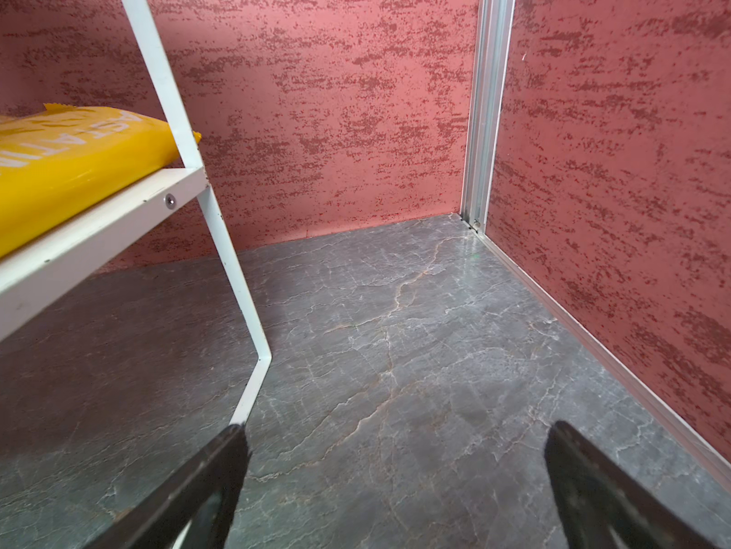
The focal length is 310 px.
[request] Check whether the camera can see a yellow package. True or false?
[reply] True.
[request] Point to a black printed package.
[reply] I don't see the black printed package anywhere in the frame.
